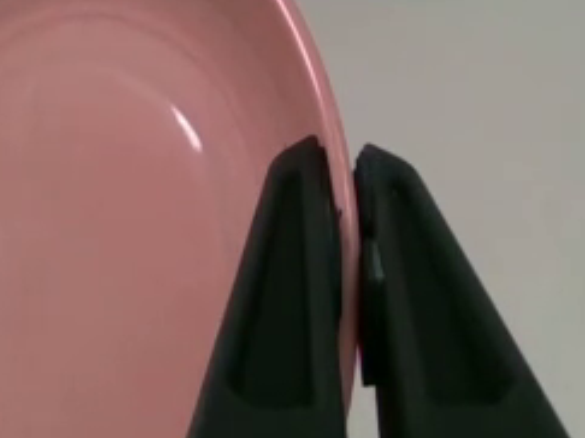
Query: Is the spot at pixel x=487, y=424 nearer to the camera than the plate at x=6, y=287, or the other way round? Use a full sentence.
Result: In the comparison between the plate at x=6, y=287 and the spot at pixel x=487, y=424, the closer to the camera is the spot at pixel x=487, y=424.
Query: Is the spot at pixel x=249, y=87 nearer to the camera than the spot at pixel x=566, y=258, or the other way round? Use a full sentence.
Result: In the comparison between the spot at pixel x=566, y=258 and the spot at pixel x=249, y=87, the closer to the camera is the spot at pixel x=249, y=87.
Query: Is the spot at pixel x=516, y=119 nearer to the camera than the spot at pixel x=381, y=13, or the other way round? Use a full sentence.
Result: In the comparison between the spot at pixel x=381, y=13 and the spot at pixel x=516, y=119, the closer to the camera is the spot at pixel x=516, y=119.
